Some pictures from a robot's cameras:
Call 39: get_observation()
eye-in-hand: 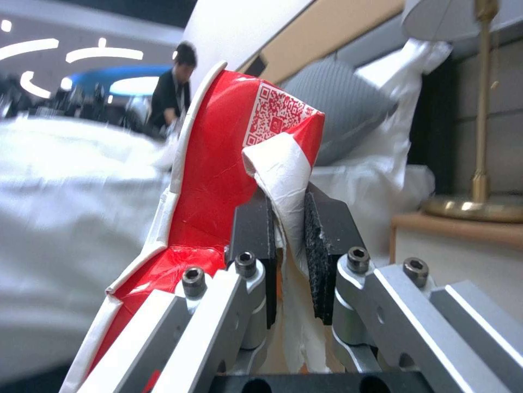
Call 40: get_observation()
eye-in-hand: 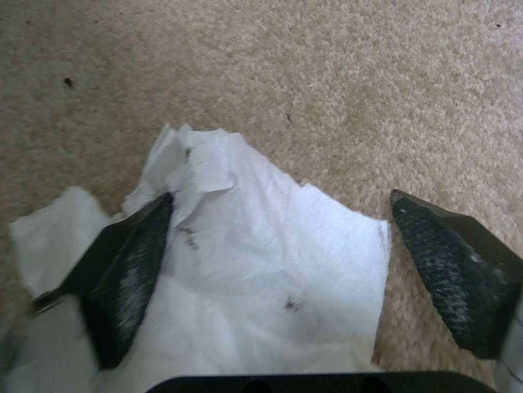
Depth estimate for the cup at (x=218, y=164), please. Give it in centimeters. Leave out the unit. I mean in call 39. 15.7
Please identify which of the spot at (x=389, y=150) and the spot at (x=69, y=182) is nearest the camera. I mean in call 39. spot at (x=69, y=182)
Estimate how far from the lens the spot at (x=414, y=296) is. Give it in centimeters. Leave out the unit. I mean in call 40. 12.1
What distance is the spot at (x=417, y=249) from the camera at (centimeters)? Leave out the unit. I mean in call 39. 59.9
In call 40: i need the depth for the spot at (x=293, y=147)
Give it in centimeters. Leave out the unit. 14.6
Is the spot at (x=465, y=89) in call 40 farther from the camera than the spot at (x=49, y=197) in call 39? No.
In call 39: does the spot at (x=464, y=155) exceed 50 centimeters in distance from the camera Yes.
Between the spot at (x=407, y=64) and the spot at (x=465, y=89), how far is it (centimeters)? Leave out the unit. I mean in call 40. 3.6
